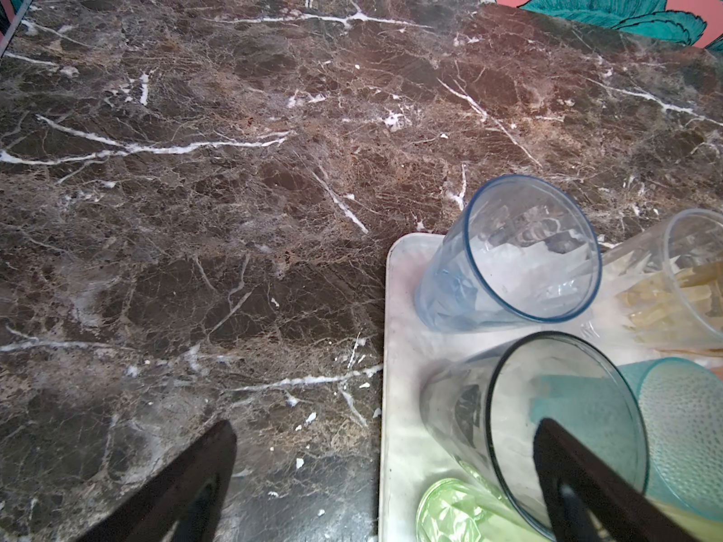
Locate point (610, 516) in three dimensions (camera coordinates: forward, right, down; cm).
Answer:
(6.2, 5.3, 4.8)

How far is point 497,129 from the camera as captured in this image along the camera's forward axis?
37.3cm

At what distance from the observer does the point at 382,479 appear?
246 millimetres

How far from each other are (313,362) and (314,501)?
95 mm

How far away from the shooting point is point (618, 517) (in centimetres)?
6.0

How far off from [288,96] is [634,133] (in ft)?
1.55

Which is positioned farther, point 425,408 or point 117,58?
point 117,58

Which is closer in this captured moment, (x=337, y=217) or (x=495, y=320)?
(x=495, y=320)

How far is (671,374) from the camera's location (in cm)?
17.5

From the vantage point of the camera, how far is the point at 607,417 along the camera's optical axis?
15.1 centimetres

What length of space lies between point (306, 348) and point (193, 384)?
0.294ft

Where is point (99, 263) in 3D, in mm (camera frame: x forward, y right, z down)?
(275, -221, -7)

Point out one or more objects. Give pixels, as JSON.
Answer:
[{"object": "teal glass", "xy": [698, 436]}]

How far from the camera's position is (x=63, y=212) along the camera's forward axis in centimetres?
28.5

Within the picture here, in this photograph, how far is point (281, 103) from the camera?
34.5 cm

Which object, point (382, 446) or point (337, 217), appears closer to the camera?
point (382, 446)

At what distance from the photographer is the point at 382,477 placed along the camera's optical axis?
24.5cm

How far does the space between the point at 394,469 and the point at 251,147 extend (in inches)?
12.41
